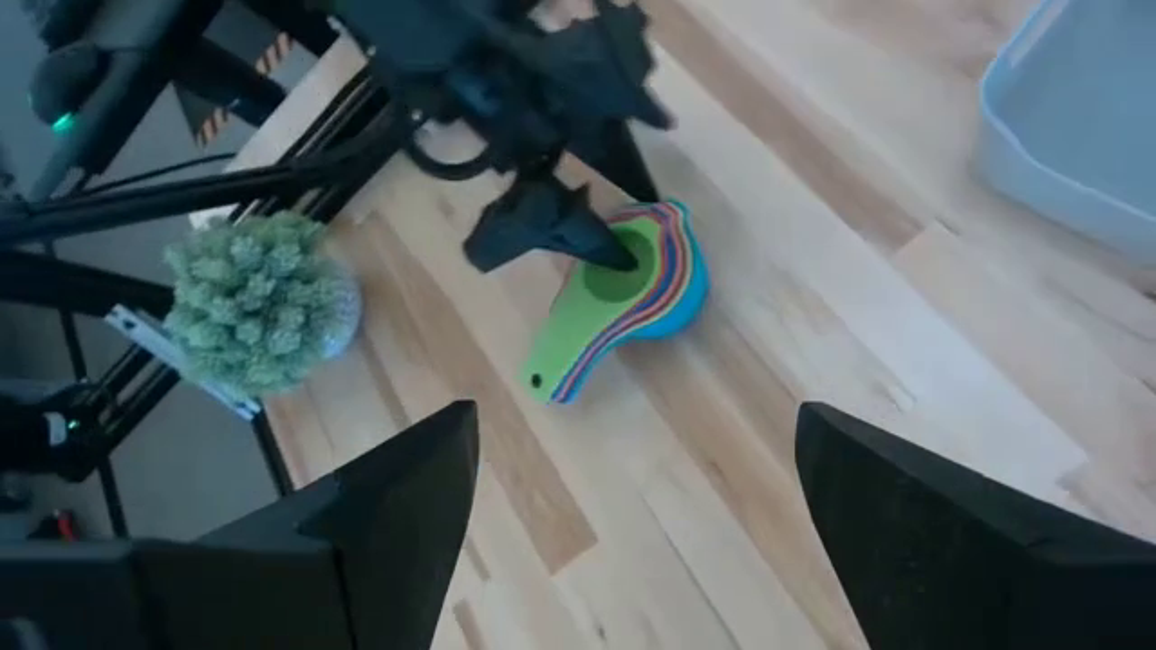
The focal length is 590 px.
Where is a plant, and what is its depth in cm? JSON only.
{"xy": [255, 316], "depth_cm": 44.9}
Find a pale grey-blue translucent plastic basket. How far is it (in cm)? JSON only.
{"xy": [1066, 152], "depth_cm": 33.6}
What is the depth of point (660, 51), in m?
0.47
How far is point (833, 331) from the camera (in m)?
0.37
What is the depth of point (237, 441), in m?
0.62
